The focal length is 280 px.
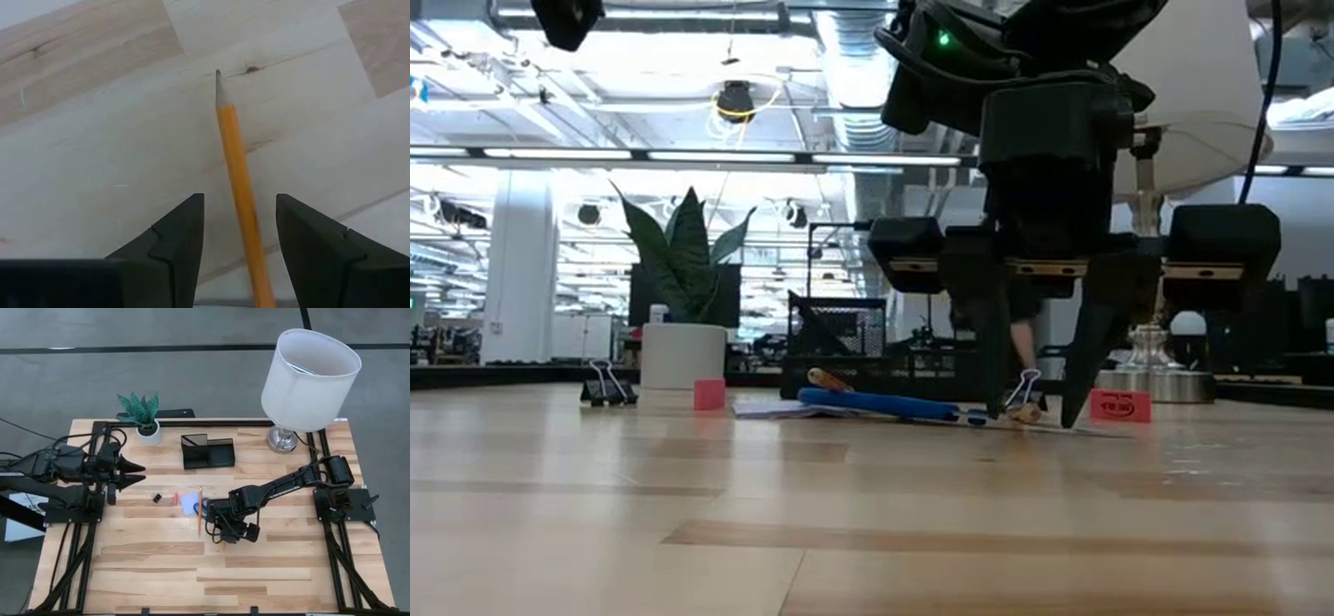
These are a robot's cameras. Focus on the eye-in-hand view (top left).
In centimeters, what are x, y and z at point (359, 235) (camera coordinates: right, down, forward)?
(4.0, 2.1, 6.9)

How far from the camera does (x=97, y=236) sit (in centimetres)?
11.6

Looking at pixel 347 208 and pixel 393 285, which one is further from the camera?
pixel 347 208

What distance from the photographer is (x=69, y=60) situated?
120mm

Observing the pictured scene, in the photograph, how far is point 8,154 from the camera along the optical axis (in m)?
0.12

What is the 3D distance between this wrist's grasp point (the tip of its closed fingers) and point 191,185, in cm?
2.3

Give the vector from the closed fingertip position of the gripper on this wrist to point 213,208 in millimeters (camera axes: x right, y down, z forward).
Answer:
(-11, 4, 9)

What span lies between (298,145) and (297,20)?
57 mm

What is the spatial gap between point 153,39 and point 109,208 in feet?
0.25

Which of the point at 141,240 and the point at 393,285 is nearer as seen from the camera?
the point at 393,285

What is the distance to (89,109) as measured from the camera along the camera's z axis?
11.9cm

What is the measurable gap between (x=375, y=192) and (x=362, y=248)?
7.0cm

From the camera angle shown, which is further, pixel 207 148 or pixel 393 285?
pixel 207 148

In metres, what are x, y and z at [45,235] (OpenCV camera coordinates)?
(-0.066, 0.033, 0.116)

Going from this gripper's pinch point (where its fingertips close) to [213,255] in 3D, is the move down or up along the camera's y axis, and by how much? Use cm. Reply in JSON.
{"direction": "down", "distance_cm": 2.4}

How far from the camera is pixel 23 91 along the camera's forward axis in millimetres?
119

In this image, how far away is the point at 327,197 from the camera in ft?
0.39

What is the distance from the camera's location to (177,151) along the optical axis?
11.9 centimetres

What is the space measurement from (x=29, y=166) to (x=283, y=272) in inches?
4.57

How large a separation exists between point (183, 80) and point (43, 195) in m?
0.08

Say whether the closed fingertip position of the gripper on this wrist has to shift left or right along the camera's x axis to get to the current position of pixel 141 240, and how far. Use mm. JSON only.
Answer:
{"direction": "left", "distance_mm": 30}

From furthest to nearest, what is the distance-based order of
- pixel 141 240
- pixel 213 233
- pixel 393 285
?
pixel 213 233 > pixel 141 240 > pixel 393 285

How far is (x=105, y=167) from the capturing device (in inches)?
4.64

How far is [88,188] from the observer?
0.12m

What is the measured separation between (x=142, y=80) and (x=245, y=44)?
4.8cm

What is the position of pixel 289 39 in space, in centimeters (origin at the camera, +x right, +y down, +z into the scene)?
(3.8, -5.1, 12.3)

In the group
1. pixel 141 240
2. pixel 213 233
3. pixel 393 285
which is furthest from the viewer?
pixel 213 233
